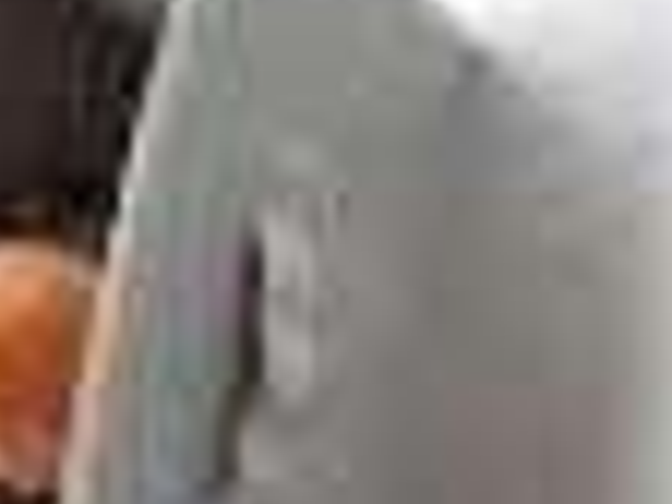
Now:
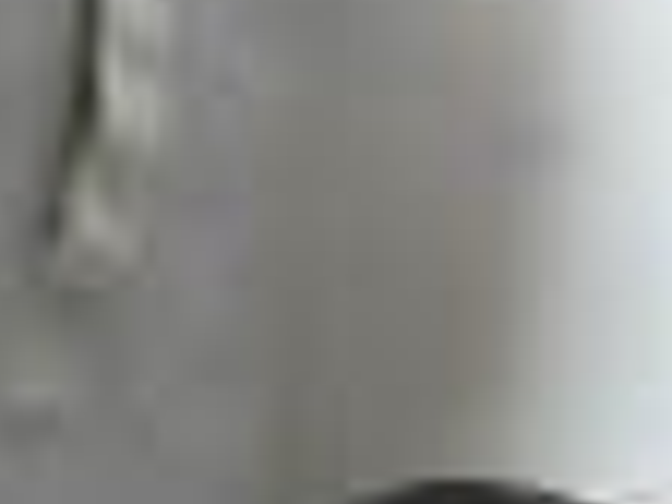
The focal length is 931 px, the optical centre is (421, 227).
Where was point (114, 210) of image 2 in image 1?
[274, 451]
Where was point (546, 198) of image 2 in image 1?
[638, 425]
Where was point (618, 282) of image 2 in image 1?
out of view
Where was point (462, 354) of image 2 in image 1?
out of view
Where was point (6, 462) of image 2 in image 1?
out of view
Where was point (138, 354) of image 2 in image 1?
out of view
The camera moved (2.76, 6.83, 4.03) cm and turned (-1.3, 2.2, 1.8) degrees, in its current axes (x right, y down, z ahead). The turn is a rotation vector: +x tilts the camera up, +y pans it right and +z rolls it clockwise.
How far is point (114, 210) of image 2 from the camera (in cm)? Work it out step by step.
In image 1: (274, 451)
Lens distortion: too large to triangulate
Estimated depth ≈ 24.5 cm
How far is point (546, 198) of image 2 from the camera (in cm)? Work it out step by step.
In image 1: (638, 425)
Lens distortion: small
Corrected for the turn = (638, 425) rotated by (1.3, -2.2, -1.8) degrees = (605, 395)
Shift in y = 395 - 198 = 197 px
Pixels from centre = 395 - 227 = 168 px
Depth = (focal length · move down - pixels from centre · move ahead) / shift = (931 · 6.83 - 168 · 4.03) / 197 = (6358.73 - 677.04) / 197 = 5681.69 / 197 = 28.8 cm
